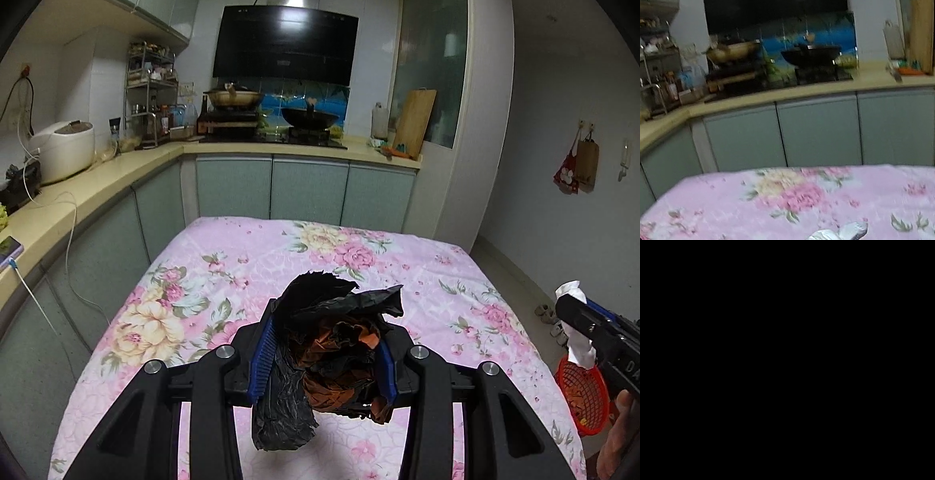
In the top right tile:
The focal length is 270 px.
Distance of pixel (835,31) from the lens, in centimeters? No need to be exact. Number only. 162
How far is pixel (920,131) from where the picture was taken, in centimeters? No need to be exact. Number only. 117
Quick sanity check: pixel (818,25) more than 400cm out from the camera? no
